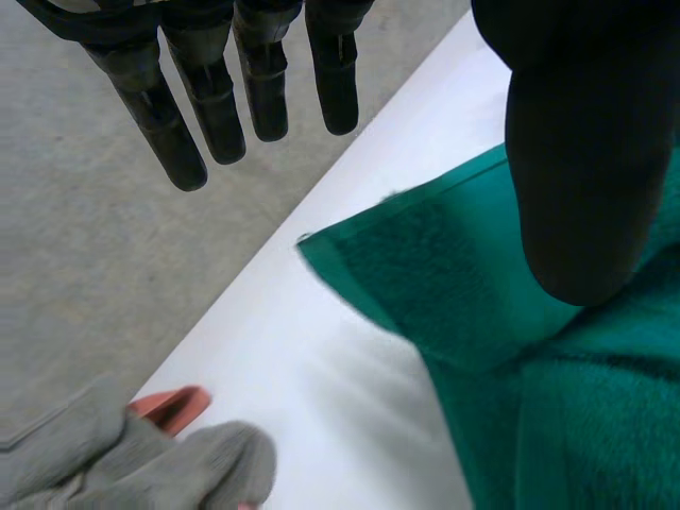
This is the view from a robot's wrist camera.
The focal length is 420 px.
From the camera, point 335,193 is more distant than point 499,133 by 0.218 metres.
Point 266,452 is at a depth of 0.305 metres.
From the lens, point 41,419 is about 0.415 metres away.
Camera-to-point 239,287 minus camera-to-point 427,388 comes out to 0.387 metres.
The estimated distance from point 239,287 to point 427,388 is 0.443 metres.
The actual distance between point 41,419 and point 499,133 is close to 0.543 metres.
